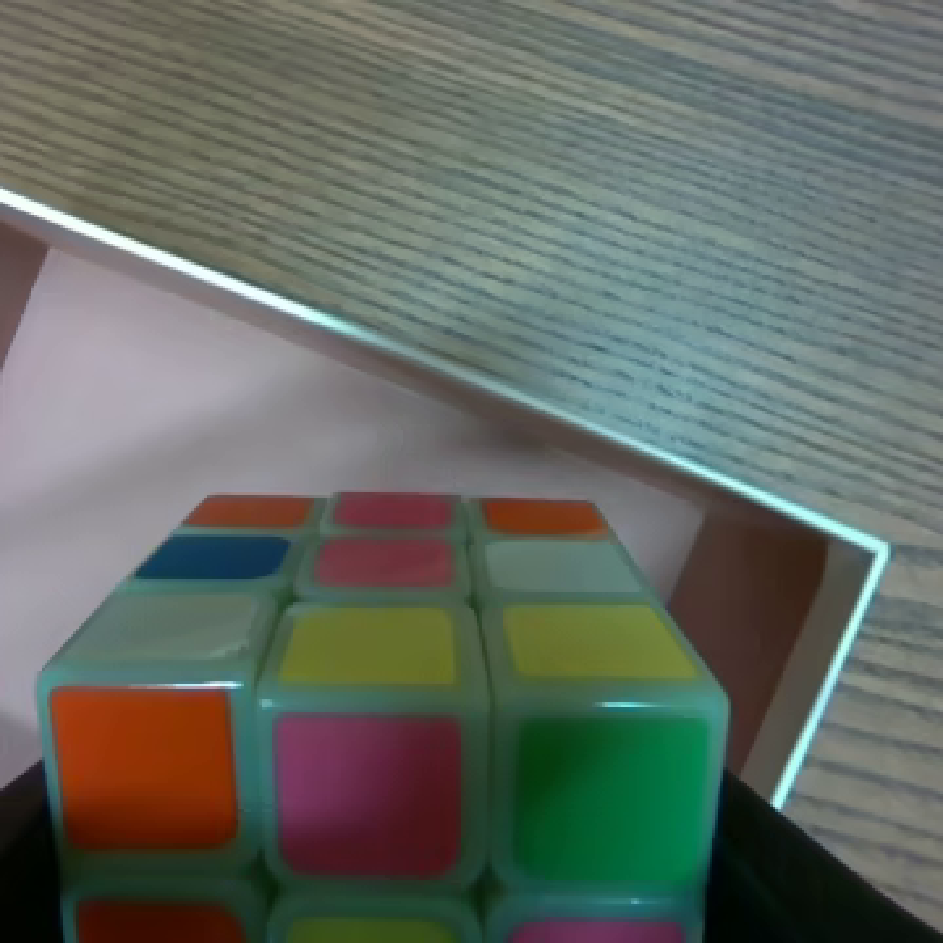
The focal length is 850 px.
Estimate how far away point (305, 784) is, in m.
0.068
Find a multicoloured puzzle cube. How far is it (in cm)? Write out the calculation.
Location: (381, 695)
Edges: (40, 717), (726, 717)
Size in pixels = 726 - 40 = 686 px
True size ≈ 5.4 cm
Distance = focal length · true size / size in pixels = 850 · 5.4 / 686 = 6.7 cm
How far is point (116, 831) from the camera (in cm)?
7.1
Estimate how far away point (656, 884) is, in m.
0.069
